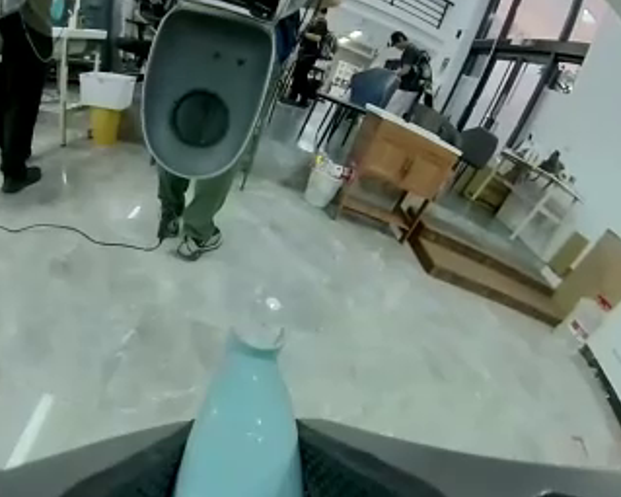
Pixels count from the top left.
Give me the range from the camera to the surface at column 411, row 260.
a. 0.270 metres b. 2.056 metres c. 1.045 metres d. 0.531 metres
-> b
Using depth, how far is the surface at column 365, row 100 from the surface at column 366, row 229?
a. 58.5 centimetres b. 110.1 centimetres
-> b
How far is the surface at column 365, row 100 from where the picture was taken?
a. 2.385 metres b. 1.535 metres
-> a
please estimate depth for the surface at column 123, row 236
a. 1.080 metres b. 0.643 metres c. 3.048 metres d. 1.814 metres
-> a
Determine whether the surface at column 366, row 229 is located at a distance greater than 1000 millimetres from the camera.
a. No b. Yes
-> b
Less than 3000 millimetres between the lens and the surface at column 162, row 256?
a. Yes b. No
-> a
